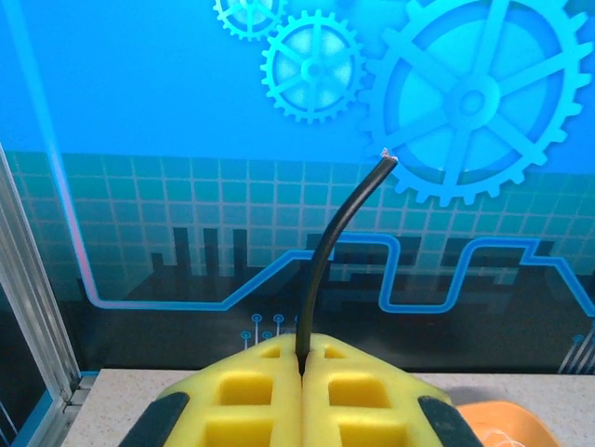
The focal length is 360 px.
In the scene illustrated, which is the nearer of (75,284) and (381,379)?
(381,379)

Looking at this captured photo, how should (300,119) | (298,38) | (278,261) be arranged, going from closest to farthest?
(298,38)
(300,119)
(278,261)

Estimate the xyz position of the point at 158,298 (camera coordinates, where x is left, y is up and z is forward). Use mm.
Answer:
(224, -121, 581)

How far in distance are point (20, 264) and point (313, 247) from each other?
0.422 meters

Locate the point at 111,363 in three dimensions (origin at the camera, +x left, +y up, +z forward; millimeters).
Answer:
(336, -253, 646)

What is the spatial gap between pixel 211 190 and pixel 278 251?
136 mm

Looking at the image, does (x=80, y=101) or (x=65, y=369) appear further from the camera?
(x=65, y=369)

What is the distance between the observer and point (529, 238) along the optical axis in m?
0.555

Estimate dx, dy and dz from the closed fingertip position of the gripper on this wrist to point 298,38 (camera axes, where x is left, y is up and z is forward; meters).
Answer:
(0.000, 0.244, 0.318)

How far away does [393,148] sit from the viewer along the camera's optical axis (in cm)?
47.9

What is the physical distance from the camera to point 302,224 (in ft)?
1.733

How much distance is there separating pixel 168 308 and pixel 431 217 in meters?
0.438

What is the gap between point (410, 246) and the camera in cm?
55.3

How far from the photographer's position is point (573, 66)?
43.7 centimetres

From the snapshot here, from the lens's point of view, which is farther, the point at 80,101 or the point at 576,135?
the point at 576,135

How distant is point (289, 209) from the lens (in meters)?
0.516

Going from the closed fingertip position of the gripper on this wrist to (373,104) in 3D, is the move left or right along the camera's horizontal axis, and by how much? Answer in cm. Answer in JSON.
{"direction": "right", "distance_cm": 9.3}

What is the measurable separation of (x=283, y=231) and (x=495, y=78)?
0.338 metres

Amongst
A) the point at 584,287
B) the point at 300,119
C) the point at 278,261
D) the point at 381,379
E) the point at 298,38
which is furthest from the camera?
the point at 584,287

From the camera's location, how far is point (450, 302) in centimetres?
61.0

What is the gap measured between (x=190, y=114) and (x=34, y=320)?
16.09 inches

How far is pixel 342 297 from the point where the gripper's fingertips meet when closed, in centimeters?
51.5

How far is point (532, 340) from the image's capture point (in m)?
0.661

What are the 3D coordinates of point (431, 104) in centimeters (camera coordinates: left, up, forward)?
(-16.9, 14.9, 45.3)

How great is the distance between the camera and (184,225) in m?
0.521

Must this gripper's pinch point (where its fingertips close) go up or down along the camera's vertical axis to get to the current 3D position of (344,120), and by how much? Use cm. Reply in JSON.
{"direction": "up", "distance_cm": 16.4}

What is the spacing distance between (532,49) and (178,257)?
541mm
